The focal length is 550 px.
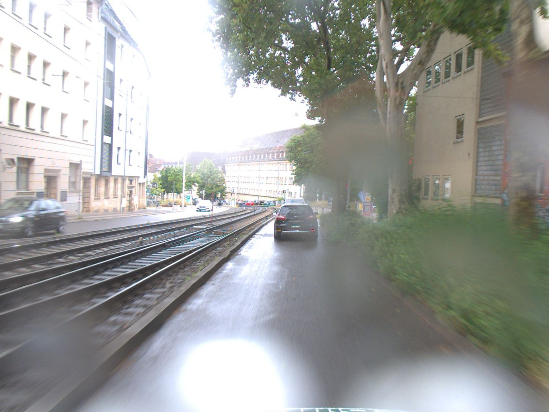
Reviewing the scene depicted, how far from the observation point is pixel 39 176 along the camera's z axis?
36.5 meters

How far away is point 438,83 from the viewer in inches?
1196

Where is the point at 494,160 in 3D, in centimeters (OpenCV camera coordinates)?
(935, -183, 2314)

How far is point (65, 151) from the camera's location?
1595 inches

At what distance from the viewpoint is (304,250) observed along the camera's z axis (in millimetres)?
18351

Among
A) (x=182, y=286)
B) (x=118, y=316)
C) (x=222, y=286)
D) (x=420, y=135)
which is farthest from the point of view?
(x=420, y=135)

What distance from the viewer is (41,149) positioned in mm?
36639

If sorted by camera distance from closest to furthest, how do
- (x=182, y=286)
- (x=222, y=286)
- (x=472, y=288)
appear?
1. (x=472, y=288)
2. (x=182, y=286)
3. (x=222, y=286)

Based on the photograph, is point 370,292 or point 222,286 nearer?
point 370,292

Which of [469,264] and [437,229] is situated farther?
[437,229]

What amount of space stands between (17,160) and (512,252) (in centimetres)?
3309

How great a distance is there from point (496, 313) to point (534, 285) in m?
0.43

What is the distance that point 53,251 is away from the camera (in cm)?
1689

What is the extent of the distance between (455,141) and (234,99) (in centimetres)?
1635

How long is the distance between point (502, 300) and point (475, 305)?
0.42 metres

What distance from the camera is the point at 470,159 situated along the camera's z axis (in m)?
25.1

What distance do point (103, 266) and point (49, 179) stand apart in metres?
29.6

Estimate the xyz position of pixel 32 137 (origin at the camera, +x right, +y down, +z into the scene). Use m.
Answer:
(-15.07, -4.09, 35.25)

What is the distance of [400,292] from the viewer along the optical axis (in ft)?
30.6

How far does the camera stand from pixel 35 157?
1408 inches

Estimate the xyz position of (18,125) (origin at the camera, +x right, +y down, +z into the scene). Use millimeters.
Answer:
(-15112, -4516, 33447)

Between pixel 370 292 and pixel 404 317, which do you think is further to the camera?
pixel 370 292

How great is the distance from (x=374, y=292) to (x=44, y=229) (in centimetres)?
1700
